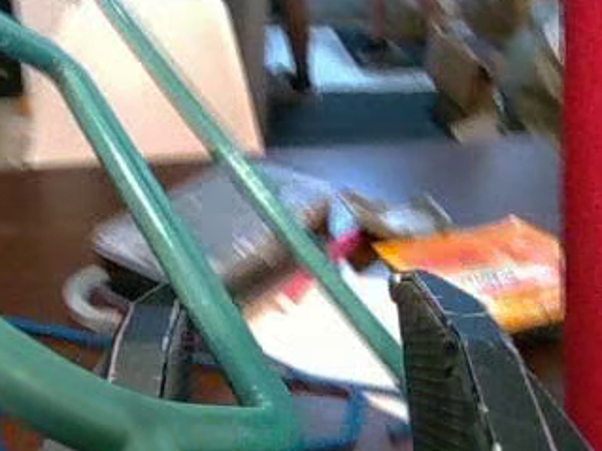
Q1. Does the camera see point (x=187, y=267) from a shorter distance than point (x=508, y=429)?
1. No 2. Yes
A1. 1. No

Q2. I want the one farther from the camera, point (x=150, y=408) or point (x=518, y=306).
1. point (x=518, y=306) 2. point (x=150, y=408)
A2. 1. point (x=518, y=306)

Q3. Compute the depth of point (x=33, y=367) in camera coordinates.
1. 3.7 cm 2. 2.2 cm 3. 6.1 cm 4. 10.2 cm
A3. 3. 6.1 cm

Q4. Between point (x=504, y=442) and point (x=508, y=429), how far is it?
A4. 0.2 cm

